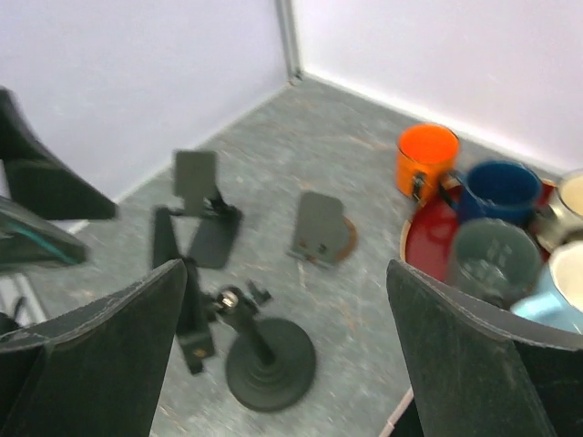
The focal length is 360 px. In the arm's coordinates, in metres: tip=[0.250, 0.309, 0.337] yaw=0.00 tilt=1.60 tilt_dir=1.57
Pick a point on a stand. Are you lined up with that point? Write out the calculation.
Stand: pixel (271, 355)
Going straight down, the gripper lands at: (333, 432)
Gap right in the picture: about -0.064 m
Gap up in the picture: about 0.074 m
Picture right, in the arm's axes = (cos(yaw), sin(yaw)) = (cos(0.00), sin(0.00)) = (1.000, 0.000)
Picture up, in the arm's axes = (-sin(yaw), cos(yaw)) = (0.000, 1.000)
Move = gap right * picture right + gap up * picture up = -0.064 * (1.000, 0.000) + 0.074 * (0.000, 1.000) = (-0.064, 0.074) m
Goal = tip + move = (0.250, 0.309) + (-0.064, 0.074) = (0.186, 0.383) m
Length of the move = sqrt((-0.064)^2 + 0.074^2) = 0.098 m
Lined up (within 0.02 m)? 0.098 >= 0.02, so no
